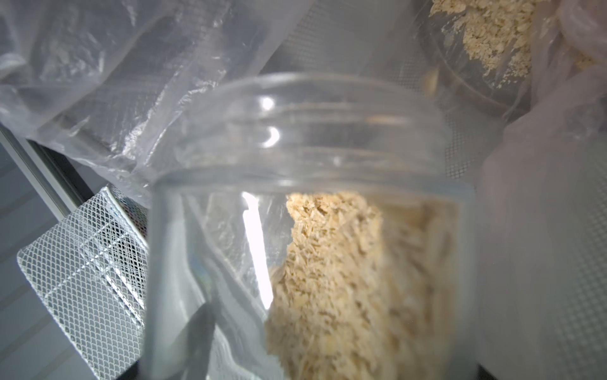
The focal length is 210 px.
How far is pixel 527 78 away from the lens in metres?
0.184

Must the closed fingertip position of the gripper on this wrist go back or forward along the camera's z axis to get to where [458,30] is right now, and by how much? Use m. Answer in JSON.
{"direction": "forward", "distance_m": 0.107}

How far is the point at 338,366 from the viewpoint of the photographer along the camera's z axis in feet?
0.197

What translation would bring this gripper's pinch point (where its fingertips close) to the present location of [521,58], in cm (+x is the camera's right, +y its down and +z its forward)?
(18.5, -15.4, 8.5)

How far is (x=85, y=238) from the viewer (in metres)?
0.244

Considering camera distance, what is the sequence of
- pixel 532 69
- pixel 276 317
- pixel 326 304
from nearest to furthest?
pixel 326 304 < pixel 276 317 < pixel 532 69

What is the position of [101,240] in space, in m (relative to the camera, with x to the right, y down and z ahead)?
(-0.237, 0.057, 0.250)

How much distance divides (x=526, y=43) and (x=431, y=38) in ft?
0.254

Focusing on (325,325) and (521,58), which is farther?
(521,58)

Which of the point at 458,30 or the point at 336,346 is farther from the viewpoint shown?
the point at 458,30

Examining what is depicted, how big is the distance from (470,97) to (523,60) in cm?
4.7

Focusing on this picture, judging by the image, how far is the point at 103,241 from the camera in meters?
0.250

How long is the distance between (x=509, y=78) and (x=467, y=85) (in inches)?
1.32

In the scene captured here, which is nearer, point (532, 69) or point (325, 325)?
point (325, 325)

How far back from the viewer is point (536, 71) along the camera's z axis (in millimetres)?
178

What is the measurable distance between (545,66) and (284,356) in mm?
269

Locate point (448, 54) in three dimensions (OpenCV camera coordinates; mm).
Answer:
(149, -129, 218)

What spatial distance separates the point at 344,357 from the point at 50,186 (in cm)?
45.0

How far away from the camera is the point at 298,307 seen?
71 mm

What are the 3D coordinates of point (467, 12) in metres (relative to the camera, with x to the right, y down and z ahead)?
(0.146, -0.147, 0.190)

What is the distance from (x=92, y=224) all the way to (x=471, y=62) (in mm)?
437

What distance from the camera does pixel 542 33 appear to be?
16.3 centimetres

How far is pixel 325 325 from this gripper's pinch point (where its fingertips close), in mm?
32

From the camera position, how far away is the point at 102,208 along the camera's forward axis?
24.6cm

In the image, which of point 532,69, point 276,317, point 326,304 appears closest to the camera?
point 326,304

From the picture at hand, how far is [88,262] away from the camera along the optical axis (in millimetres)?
250
